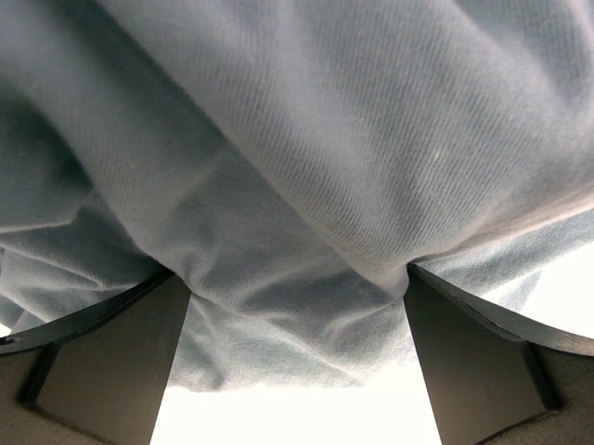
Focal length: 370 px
| depth at the surface at (469,420) (cm) | 9 |
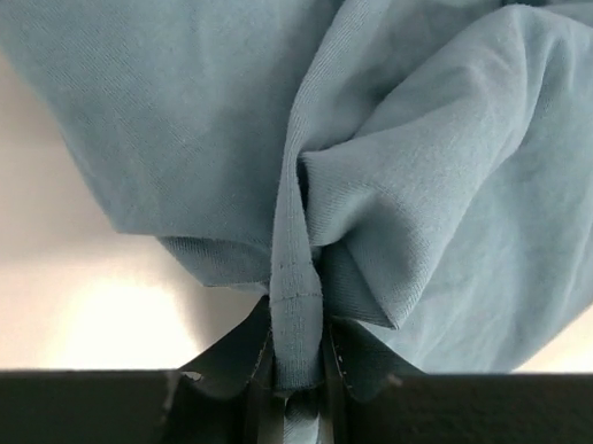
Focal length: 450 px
| depth at the surface at (28,101) (cm) | 15 |
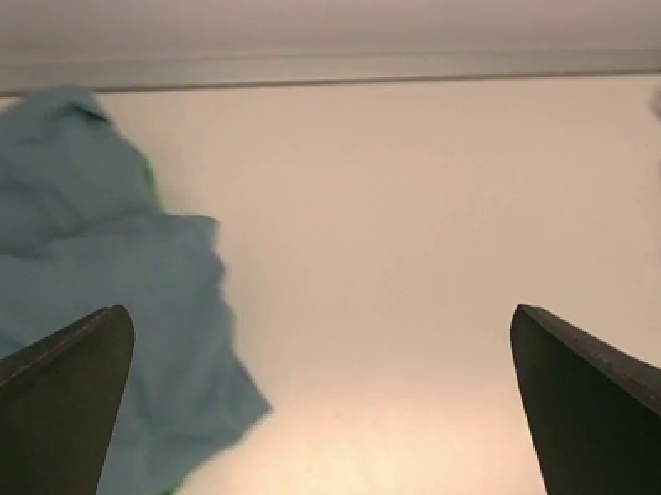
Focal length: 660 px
| depth at the blue shirt at pixel (5,269) (cm) | 39 |
